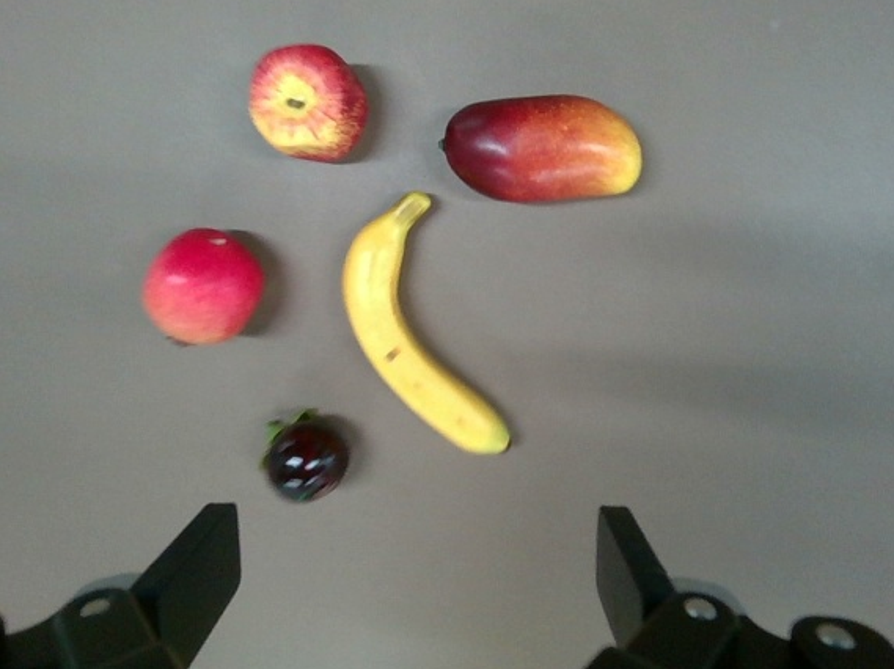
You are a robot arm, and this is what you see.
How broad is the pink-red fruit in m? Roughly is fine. roughly 0.07 m
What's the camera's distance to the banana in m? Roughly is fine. roughly 0.41 m
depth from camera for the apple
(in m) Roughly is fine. roughly 0.36 m
